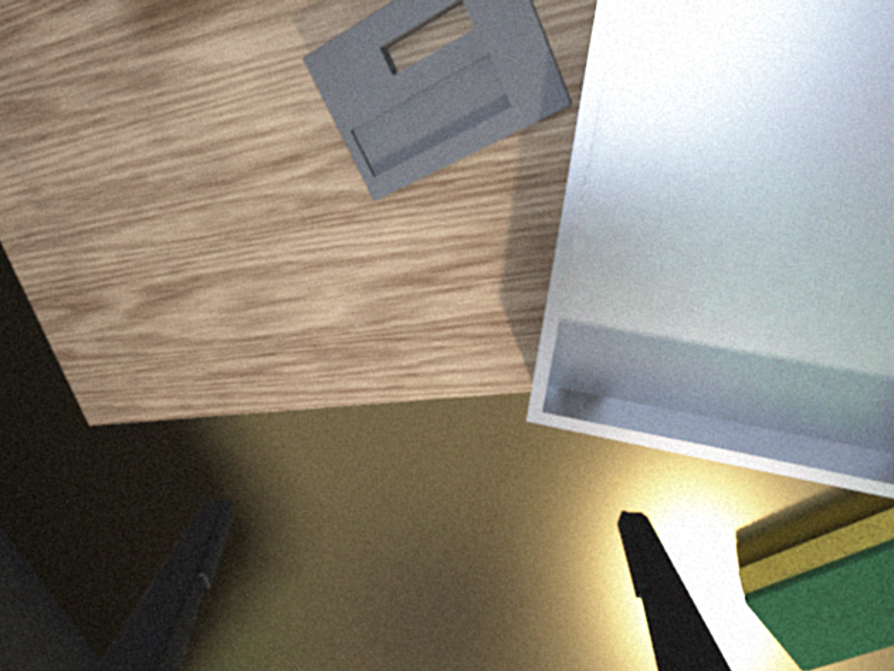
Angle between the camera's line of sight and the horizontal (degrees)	63
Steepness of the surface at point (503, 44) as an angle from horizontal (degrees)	0
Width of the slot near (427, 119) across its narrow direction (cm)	2.4
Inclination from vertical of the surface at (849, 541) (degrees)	1
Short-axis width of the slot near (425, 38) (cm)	1.3
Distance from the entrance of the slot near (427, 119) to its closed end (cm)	0.4
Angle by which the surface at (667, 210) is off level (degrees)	0
